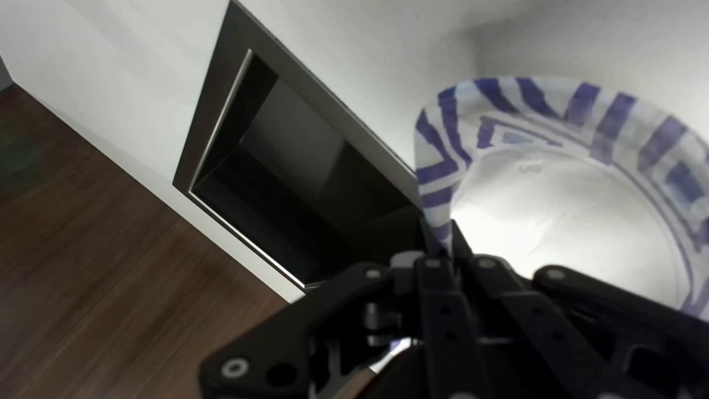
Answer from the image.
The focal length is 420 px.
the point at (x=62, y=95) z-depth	40.1 centimetres
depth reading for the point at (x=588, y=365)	7.7 centimetres
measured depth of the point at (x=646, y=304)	10.6 centimetres
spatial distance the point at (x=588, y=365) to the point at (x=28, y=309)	49.0 centimetres
